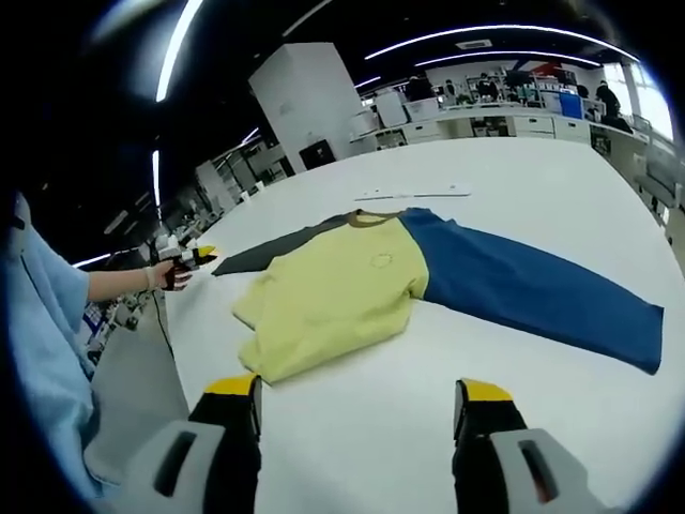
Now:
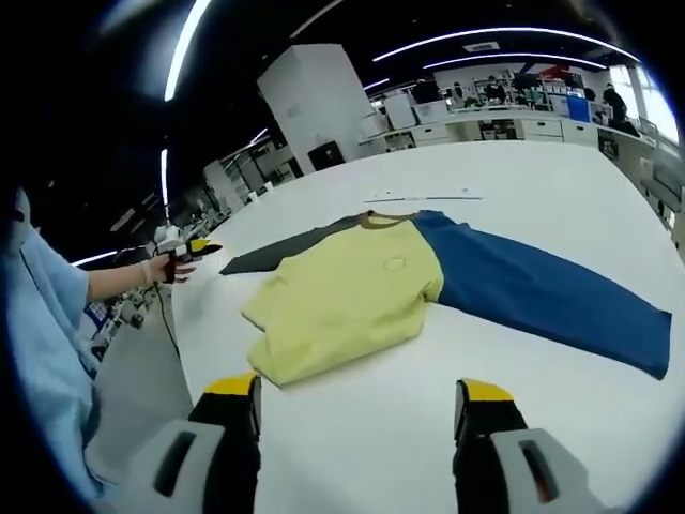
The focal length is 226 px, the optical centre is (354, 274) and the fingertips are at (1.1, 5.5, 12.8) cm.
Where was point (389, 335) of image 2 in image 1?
[375, 330]
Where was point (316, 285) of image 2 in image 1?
[304, 283]
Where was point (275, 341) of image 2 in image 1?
[265, 339]
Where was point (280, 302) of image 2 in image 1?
[270, 301]
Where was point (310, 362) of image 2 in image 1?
[297, 360]
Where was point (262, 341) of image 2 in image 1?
[253, 339]
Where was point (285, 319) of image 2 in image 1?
[274, 318]
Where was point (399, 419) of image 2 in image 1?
[388, 414]
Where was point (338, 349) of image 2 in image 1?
[325, 346]
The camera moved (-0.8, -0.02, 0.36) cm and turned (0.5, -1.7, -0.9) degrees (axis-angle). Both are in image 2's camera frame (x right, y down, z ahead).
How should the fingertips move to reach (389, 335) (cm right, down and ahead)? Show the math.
Same point in image 1: (375, 330)
Lens distortion: small
Corrected for the turn = (375, 330) rotated by (-0.5, 1.7, 0.9) degrees = (381, 333)
Disparity in x = 381 - 389 = -8 px, too small to triangulate
Estimated depth ≈ 21.0 cm
Right of the camera ≈ 3.3 cm
Down from the camera ≈ 5.9 cm
Offset = (right, down, depth) - fingertips = (3.3, 5.9, 21.0) - (1.1, 5.5, 12.8) = (2.2, 0.4, 8.2) cm
Would closing now pinch that exact spot? no
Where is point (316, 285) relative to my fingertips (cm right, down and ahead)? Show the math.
Same point in image 1: (304, 283)
Lens distortion: small
Corrected for the turn = (304, 283) rotated by (-0.5, 1.7, 0.9) degrees = (311, 284)
Disparity in x = 311 - 316 = -5 px, too small to triangulate
Estimated depth ≈ 32.7 cm
Right of the camera = (x - centre x) * depth / focal length = (316 - 354) * 32.7 / 226 = -5.5 cm
Down from the camera = (y - centre y) * depth / focal length = (285 - 274) * 32.7 / 226 = 1.6 cm
Offset = (right, down, depth) - fingertips = (-5.5, 1.6, 32.7) - (1.1, 5.5, 12.8) = (-6.6, -3.9, 19.9) cm
Would closing now pinch that exact spot? no
